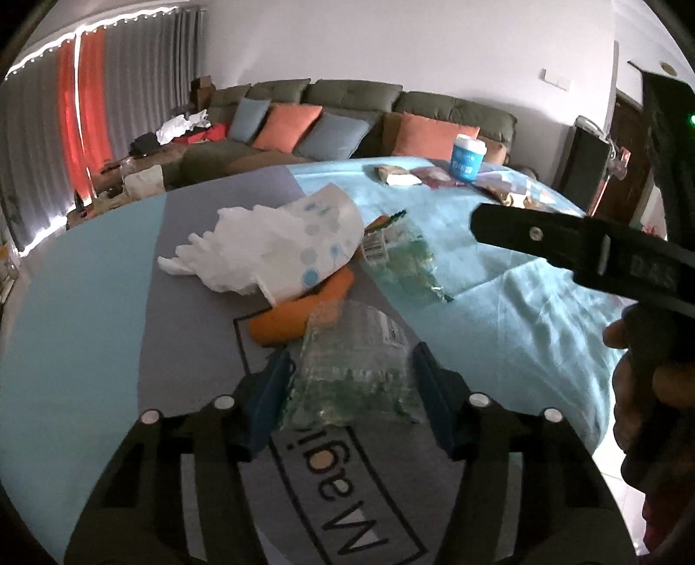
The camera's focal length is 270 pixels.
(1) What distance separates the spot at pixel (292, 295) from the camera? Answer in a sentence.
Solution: From the viewpoint of this photo, the spot at pixel (292, 295) is 0.152 meters away.
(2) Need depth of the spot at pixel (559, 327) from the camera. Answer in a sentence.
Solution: The spot at pixel (559, 327) sits 0.167 meters from the camera.
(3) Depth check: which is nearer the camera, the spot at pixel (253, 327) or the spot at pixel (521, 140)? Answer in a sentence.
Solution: For the spot at pixel (253, 327) versus the spot at pixel (521, 140), closer to the camera is the spot at pixel (253, 327).
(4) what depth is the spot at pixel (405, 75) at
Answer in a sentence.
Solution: The spot at pixel (405, 75) has a depth from the camera of 1.393 meters.
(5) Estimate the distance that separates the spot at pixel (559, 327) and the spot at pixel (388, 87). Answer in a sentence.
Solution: A straight line from the spot at pixel (559, 327) to the spot at pixel (388, 87) would be 1.744 meters long.
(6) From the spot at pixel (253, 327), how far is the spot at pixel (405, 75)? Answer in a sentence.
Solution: The segment joining the spot at pixel (253, 327) and the spot at pixel (405, 75) has a length of 1.948 meters.
